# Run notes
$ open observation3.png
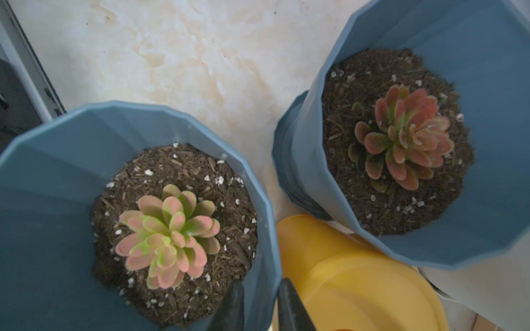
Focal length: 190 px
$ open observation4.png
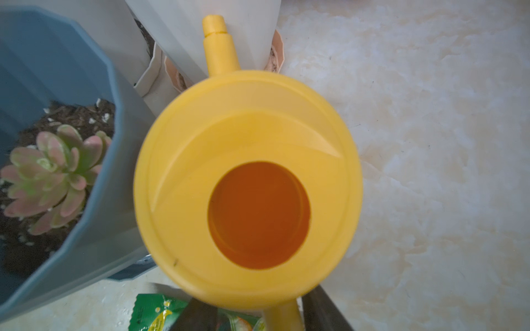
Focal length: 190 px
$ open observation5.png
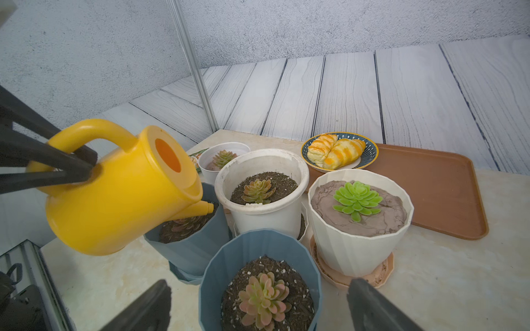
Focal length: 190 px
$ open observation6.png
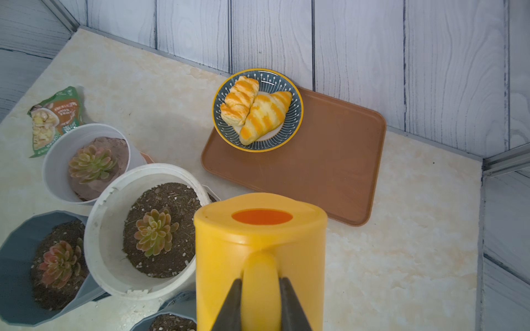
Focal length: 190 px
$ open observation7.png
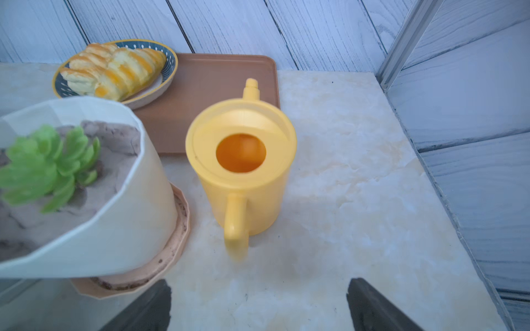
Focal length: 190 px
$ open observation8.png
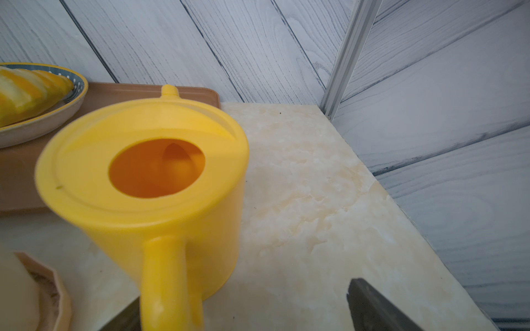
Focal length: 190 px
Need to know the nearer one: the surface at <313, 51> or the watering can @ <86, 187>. the watering can @ <86, 187>
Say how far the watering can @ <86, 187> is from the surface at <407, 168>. 381 millimeters
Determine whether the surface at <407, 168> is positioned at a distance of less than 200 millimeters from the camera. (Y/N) N
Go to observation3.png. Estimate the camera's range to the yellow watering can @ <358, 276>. 100 millimeters
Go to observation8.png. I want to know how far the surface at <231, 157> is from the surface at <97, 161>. 59 millimeters
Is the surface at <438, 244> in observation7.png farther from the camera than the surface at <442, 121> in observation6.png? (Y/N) N
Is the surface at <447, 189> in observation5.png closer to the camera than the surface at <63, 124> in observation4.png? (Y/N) N
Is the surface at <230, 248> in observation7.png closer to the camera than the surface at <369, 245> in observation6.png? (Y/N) Y
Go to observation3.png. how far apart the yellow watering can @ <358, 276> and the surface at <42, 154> 180 millimeters
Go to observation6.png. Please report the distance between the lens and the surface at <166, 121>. 458 millimeters
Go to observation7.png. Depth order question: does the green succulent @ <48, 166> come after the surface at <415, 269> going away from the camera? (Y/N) N
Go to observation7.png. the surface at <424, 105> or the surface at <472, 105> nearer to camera the surface at <472, 105>
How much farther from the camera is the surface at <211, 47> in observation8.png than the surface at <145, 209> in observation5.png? 145 millimeters
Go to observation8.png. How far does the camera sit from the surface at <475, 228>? 224 millimeters
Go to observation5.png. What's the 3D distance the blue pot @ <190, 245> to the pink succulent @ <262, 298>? 129 millimeters
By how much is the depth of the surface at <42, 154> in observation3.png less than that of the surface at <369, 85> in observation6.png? 280 millimeters
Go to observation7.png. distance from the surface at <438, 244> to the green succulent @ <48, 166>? 399 millimeters
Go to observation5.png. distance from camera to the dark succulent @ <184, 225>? 316 millimeters
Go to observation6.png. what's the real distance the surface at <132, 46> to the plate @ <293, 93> 483 millimeters
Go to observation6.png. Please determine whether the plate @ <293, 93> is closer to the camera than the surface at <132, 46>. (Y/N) Y
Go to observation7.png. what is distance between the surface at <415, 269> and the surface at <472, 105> 271 millimeters
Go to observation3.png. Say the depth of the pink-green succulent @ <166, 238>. 119 millimeters
